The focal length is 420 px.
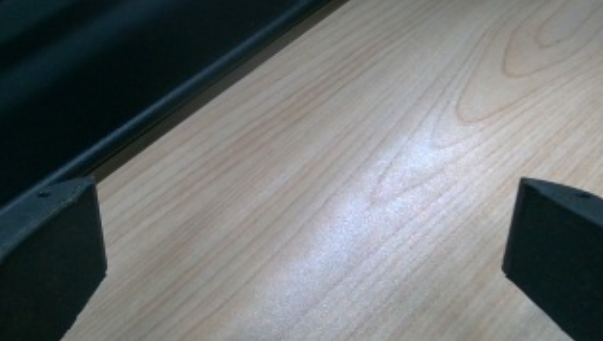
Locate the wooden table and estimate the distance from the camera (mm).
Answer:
(353, 188), 192 mm

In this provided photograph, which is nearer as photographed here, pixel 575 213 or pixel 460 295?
pixel 575 213

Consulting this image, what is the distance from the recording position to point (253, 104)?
0.742 ft

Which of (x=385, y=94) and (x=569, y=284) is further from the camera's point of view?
(x=385, y=94)

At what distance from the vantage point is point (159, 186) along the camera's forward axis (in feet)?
0.655

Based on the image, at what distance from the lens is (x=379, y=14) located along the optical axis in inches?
10.26

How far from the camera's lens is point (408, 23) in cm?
25.3

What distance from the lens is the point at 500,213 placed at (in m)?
0.180

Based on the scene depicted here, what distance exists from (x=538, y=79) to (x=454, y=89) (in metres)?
0.041

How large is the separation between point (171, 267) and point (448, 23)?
0.204 m

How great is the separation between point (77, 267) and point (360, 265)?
0.384 feet

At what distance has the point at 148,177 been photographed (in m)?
0.203

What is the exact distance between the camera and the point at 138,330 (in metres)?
0.161

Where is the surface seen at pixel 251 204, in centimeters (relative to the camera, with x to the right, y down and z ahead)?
(-2.3, 1.5, 19.1)

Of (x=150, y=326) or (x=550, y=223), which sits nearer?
(x=550, y=223)

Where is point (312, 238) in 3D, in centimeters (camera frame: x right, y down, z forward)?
(0.4, 2.9, 17.9)

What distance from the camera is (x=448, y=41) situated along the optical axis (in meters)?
0.241

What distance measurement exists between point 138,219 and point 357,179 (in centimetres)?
10.4
